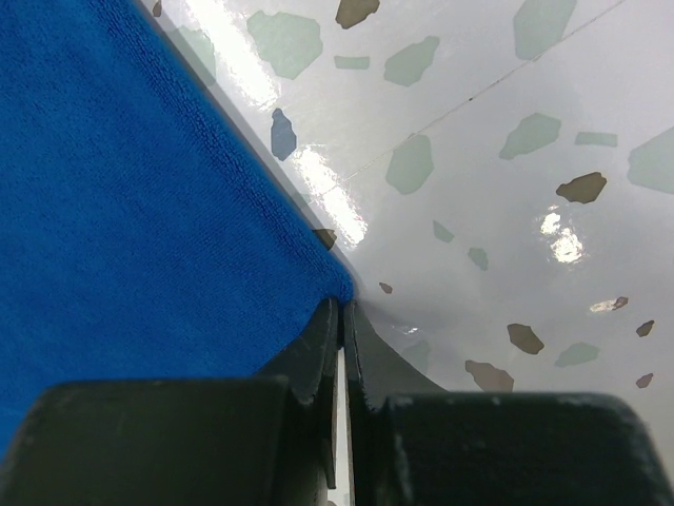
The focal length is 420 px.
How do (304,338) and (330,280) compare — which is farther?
(330,280)

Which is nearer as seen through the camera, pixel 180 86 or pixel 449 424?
pixel 449 424

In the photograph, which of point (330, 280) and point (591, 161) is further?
point (330, 280)

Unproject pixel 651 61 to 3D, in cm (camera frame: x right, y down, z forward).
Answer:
(7.7, -5.0, 10.3)

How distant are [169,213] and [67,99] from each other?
5.1 centimetres

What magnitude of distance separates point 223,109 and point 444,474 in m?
0.133

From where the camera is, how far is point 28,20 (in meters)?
0.135

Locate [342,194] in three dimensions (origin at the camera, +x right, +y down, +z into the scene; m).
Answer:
(-0.001, -0.021, 0.137)

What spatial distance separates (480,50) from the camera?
0.366 ft

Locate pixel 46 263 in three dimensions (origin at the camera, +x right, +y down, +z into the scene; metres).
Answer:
(-0.125, 0.001, 0.172)

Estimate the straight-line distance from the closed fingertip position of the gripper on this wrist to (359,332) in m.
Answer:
0.042

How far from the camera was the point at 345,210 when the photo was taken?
0.453 feet

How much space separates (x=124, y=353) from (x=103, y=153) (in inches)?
3.37

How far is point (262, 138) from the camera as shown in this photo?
0.136 m

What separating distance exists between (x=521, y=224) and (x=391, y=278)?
0.045 meters

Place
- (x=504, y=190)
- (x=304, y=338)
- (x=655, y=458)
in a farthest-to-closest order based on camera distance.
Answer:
(x=504, y=190), (x=304, y=338), (x=655, y=458)

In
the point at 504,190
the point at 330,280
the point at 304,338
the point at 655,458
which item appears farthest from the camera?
the point at 330,280

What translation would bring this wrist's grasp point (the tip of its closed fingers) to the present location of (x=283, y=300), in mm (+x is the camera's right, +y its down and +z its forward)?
(-22, -2, 5)

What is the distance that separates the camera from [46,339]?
0.187 metres

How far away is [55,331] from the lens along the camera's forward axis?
0.184 meters

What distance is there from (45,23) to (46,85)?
20mm

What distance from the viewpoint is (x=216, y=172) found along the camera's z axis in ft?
0.463

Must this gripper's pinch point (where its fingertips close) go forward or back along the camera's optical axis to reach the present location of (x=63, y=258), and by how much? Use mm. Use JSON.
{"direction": "forward", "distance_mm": 20}

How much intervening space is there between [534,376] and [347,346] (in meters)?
0.082

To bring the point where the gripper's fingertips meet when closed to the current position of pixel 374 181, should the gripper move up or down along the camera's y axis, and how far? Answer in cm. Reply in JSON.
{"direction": "up", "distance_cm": 4.3}

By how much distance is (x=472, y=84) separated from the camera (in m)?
0.115

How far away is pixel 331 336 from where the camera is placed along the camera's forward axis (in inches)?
4.24
